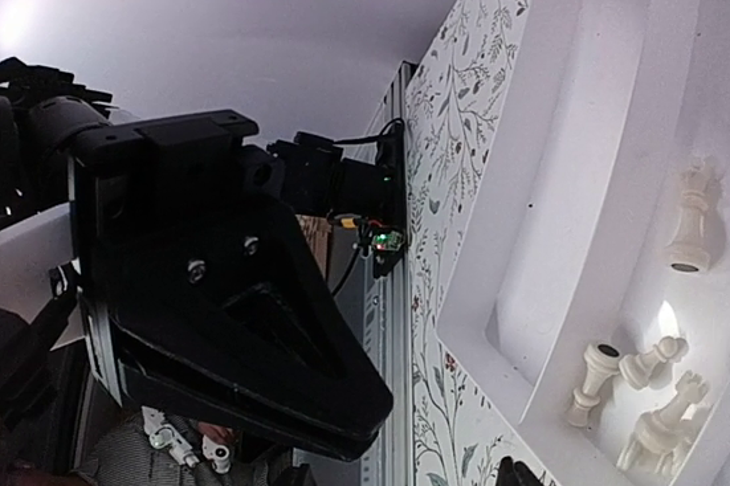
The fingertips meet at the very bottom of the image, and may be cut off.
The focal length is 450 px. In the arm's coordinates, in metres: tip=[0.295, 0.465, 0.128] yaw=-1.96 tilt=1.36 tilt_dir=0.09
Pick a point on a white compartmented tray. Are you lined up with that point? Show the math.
White compartmented tray: at (667, 52)
Going straight down, the gripper lands at: (684, 462)
Gap right in the picture ≈ 0.072 m (as if seen from straight overhead; perspective puts the point's pixel left of the landing spot)
Gap up in the picture ≈ 0.153 m
Picture right, in the arm's axes = (cos(yaw), sin(yaw)) = (cos(-1.96), sin(-1.96)) = (-0.379, -0.925)
Picture up, in the arm's axes = (-sin(yaw), cos(yaw)) = (0.925, -0.379)
Move = gap right · picture right + gap up · picture up = 0.072 · (-0.379, -0.925) + 0.153 · (0.925, -0.379) = (0.114, -0.125) m
New position = tip + move = (0.295, 0.465) + (0.114, -0.125) = (0.409, 0.340) m
Distance to move = √(0.114² + (-0.125)²) = 0.169 m
Lined up (within 0.02 m)? 0.169 ≥ 0.02, so no
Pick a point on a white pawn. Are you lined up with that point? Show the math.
White pawn: at (637, 366)
Going straight down, the gripper lands at: (684, 462)
Gap right in the picture ≈ -0.008 m
Gap up in the picture ≈ 0.043 m
Picture right, in the arm's axes = (cos(yaw), sin(yaw)) = (cos(-1.96), sin(-1.96)) = (-0.379, -0.925)
Picture up, in the arm's axes = (-sin(yaw), cos(yaw)) = (0.925, -0.379)
Move = gap right · picture right + gap up · picture up = -0.008 · (-0.379, -0.925) + 0.043 · (0.925, -0.379) = (0.043, -0.009) m
New position = tip + move = (0.295, 0.465) + (0.043, -0.009) = (0.338, 0.456) m
Distance to move = √(0.043² + (-0.009)²) = 0.044 m
Lined up (within 0.02 m)? 0.044 ≥ 0.02, so no
